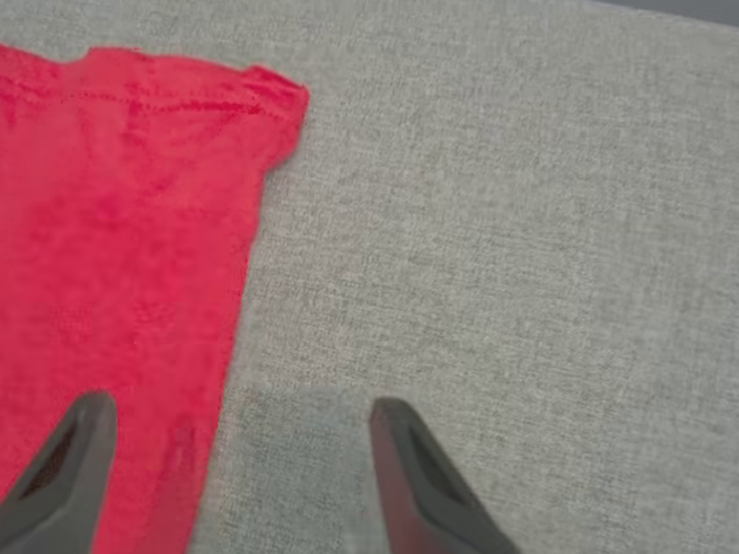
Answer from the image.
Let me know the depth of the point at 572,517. 0.196m.
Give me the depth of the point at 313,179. 0.216m or so.
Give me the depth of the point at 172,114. Depth: 0.215m.
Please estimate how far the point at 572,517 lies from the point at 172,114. It comes to 0.177m.
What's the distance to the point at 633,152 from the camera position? Looks like 0.234m.
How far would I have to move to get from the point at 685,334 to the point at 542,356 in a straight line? Roughly 0.043m in a straight line.
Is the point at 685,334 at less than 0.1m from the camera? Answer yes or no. no
